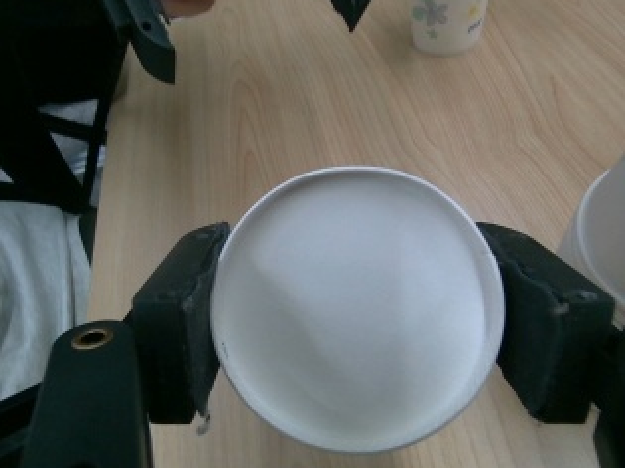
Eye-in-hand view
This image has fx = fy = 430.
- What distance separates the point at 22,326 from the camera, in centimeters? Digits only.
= 29.0
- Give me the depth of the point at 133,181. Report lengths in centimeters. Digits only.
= 34.6
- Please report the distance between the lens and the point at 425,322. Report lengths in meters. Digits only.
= 0.079
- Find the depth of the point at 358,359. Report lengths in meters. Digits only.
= 0.079
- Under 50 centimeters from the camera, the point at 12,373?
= yes
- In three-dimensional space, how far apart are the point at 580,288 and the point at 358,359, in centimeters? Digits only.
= 3.9
